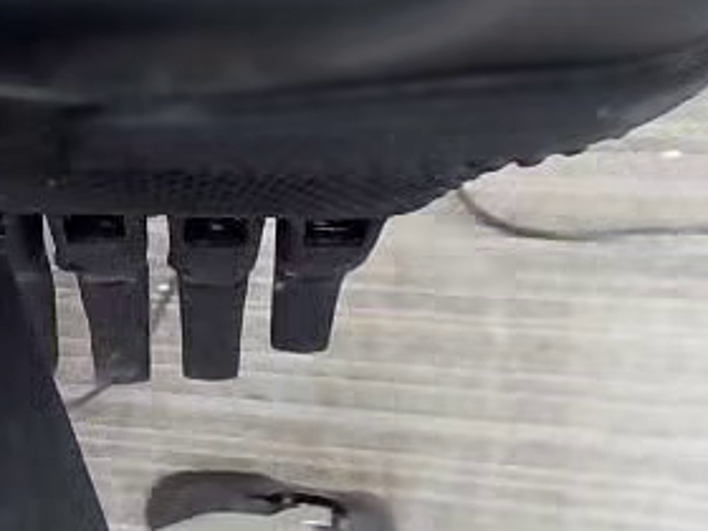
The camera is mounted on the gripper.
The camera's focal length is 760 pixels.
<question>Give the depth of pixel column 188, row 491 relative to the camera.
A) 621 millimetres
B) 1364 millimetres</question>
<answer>A</answer>
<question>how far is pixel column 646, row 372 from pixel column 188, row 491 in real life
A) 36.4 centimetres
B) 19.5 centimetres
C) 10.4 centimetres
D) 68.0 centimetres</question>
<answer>A</answer>
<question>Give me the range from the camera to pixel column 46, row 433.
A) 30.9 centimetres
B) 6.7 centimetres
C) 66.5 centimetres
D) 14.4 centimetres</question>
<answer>B</answer>
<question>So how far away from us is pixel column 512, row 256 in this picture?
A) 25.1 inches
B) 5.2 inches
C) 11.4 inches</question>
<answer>A</answer>
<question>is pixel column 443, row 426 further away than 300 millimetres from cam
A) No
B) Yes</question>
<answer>B</answer>
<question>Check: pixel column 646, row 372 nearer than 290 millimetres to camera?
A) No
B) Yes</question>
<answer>A</answer>
